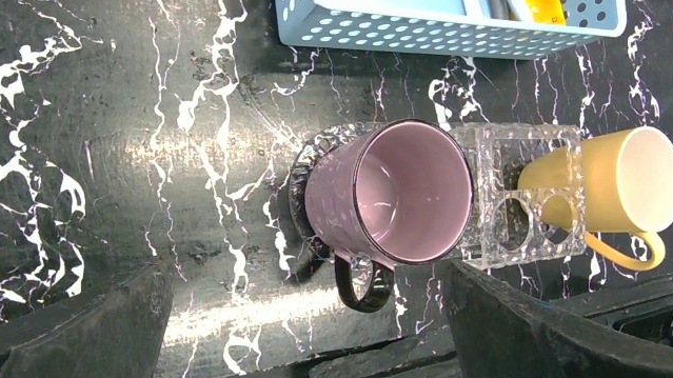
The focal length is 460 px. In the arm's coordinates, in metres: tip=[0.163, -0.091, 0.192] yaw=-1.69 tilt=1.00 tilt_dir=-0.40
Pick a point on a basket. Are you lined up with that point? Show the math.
Basket: at (351, 4)
Going straight down, the gripper lands at: (204, 255)
Error right in the picture: about 0.069 m
Error up in the picture: about 0.153 m
Picture right, in the arm's axes = (cos(yaw), sin(yaw)) = (cos(-1.69), sin(-1.69)) = (-0.119, -0.993)
Picture up, in the arm's axes = (-sin(yaw), cos(yaw)) = (0.993, -0.119)
Move = error right * picture right + error up * picture up = 0.069 * (-0.119, -0.993) + 0.153 * (0.993, -0.119) = (0.144, -0.087) m
Target = tip + move = (0.163, -0.091) + (0.144, -0.087) = (0.307, -0.178) m
Distance to move = sqrt(0.144^2 + (-0.087)^2) = 0.168 m
Lined up (within 0.02 m)? 0.168 >= 0.02, so no
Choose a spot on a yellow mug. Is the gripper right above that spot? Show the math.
Yellow mug: at (630, 157)
Going straight down, the gripper lands at: (204, 255)
Error right in the picture: about 0.296 m
Error up in the picture: about 0.075 m
Picture right, in the arm's axes = (cos(yaw), sin(yaw)) = (cos(-1.69), sin(-1.69)) = (-0.119, -0.993)
Picture up, in the arm's axes = (-sin(yaw), cos(yaw)) = (0.993, -0.119)
Move = error right * picture right + error up * picture up = 0.296 * (-0.119, -0.993) + 0.075 * (0.993, -0.119) = (0.039, -0.303) m
Target = tip + move = (0.163, -0.091) + (0.039, -0.303) = (0.202, -0.394) m
Distance to move = sqrt(0.039^2 + (-0.303)^2) = 0.305 m
Lined up (within 0.02 m)? 0.305 >= 0.02, so no
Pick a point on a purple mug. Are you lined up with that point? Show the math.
Purple mug: at (389, 185)
Going straight down, the gripper lands at: (204, 255)
Error right in the picture: about 0.141 m
Error up in the picture: about 0.055 m
Picture right, in the arm's axes = (cos(yaw), sin(yaw)) = (cos(-1.69), sin(-1.69)) = (-0.119, -0.993)
Picture up, in the arm's axes = (-sin(yaw), cos(yaw)) = (0.993, -0.119)
Move = error right * picture right + error up * picture up = 0.141 * (-0.119, -0.993) + 0.055 * (0.993, -0.119) = (0.038, -0.147) m
Target = tip + move = (0.163, -0.091) + (0.038, -0.147) = (0.201, -0.238) m
Distance to move = sqrt(0.038^2 + (-0.147)^2) = 0.152 m
Lined up (within 0.02 m)? 0.152 >= 0.02, so no
